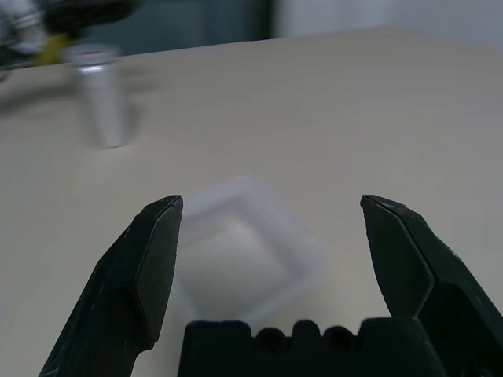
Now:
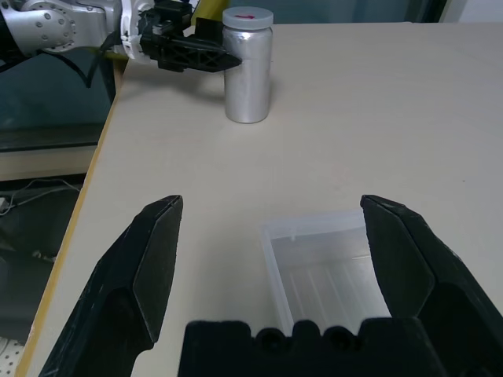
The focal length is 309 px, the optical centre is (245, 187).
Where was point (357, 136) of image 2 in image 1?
[217, 140]
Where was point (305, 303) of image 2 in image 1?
[192, 279]
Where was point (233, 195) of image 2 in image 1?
[114, 212]
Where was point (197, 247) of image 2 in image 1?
[87, 264]
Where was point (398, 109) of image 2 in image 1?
[248, 112]
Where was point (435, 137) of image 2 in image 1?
[278, 129]
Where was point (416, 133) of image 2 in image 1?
[263, 128]
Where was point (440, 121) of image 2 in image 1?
[281, 116]
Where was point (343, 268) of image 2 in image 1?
[219, 243]
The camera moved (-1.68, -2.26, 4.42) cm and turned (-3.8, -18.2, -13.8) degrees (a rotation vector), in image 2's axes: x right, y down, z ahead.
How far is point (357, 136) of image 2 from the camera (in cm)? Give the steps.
Same point in image 1: (217, 140)
Lens distortion: small
Corrected for the turn = (217, 140) rotated by (3.8, 18.2, 13.8) degrees = (331, 124)
Shift in x = 331 − 357 = -26 px
Pixels from centre = 331 − 245 = 86 px
Depth = (focal length × move right − pixels from centre × move ahead) / shift = (309 × (-1.68) − 86 × 4.42) / (-26) = (-519.12 − 380.12) / (-26) = -899.24 / (-26) = 34.6 cm
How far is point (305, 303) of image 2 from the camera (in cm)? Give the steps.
Same point in image 1: (192, 279)
Lens distortion: small
Corrected for the turn = (192, 279) rotated by (3.8, 18.2, 13.8) degrees = (273, 253)
Shift in y = 253 − 303 = -50 px
Pixels from centre = 253 − 187 = 66 px
Depth = (focal length × move down − pixels from centre × move ahead) / shift = (309 × (-2.26) − 66 × 4.42) / (-50) = (-698.34 − 291.72) / (-50) = -990.06 / (-50) = 19.8 cm
